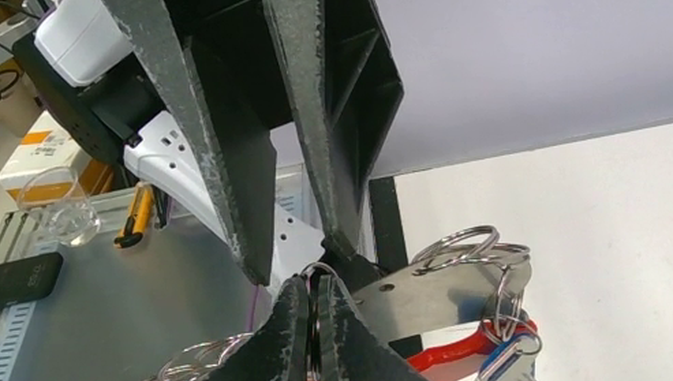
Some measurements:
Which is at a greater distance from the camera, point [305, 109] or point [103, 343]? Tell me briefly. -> That would be point [103, 343].
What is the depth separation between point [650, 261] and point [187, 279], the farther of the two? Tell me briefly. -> 12.1 cm.
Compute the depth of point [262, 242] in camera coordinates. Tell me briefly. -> The depth is 18.0 cm.
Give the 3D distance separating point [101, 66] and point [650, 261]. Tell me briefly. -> That's roughly 56.7 cm.
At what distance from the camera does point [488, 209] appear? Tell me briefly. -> Approximately 72.0 cm.
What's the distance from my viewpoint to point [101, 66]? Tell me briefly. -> Roughly 47.1 cm.
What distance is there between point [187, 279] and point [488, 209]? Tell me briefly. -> Straight line: 38.5 cm.
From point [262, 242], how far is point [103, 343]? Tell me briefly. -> It comes to 60.4 cm.
